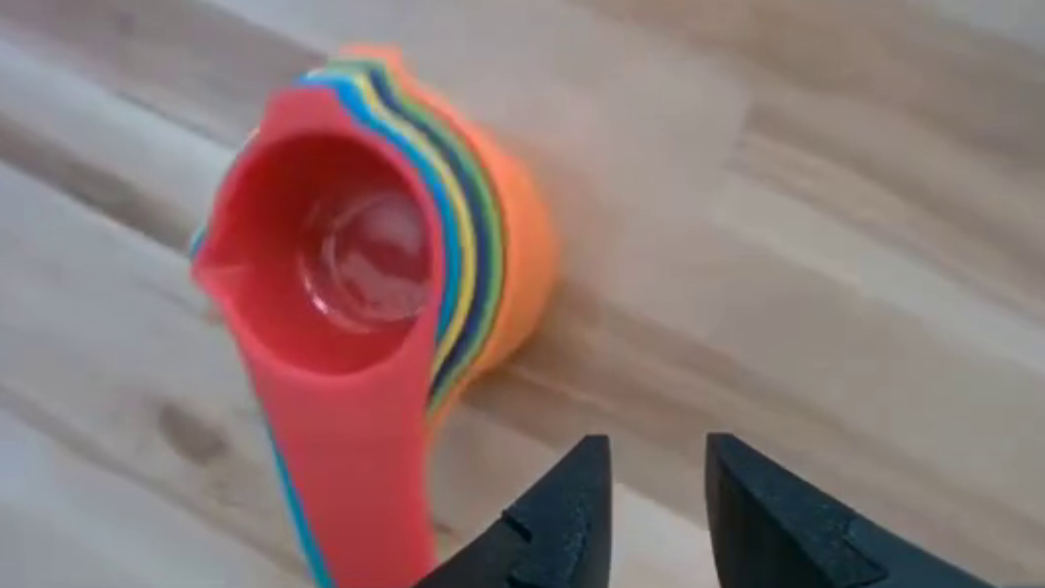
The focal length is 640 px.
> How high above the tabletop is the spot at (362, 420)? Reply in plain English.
The spot at (362, 420) is 0.069 metres above the tabletop.
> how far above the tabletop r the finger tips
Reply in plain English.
The fingertips are 0.095 metres off the tabletop.
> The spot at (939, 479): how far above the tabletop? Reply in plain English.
The spot at (939, 479) is 0.000 metres above the tabletop.
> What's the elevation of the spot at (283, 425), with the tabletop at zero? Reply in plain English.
Measured up from the tabletop, the spot at (283, 425) is at 0.069 metres.
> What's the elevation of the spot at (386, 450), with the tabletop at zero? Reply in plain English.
Measured up from the tabletop, the spot at (386, 450) is at 0.067 metres.
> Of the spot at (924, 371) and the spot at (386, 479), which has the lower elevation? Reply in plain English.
Of the spot at (924, 371) and the spot at (386, 479), the spot at (924, 371) is lower.
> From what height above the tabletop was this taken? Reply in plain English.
The lens's height over the tabletop is 0.200 metres.
